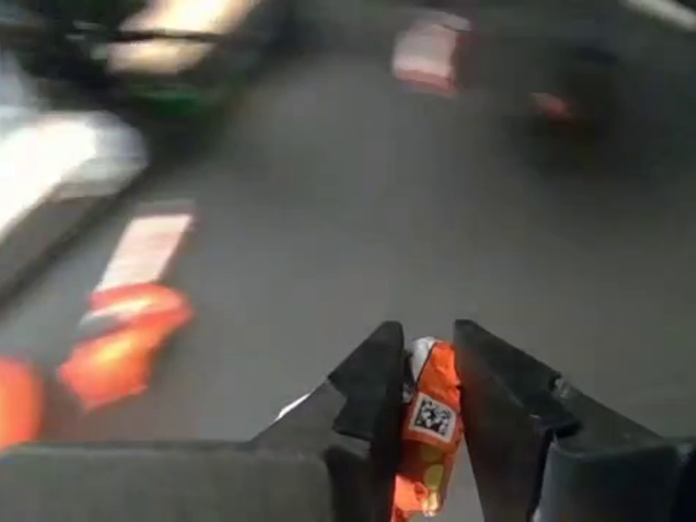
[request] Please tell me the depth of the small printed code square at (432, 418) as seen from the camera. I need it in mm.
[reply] roughly 89 millimetres
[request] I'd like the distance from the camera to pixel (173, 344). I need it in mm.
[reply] roughly 348 millimetres
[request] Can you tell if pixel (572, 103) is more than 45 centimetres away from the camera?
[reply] no
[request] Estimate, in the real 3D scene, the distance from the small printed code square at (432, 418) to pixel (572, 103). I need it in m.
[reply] roughly 0.23 metres
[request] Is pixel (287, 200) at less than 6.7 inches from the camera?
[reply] no
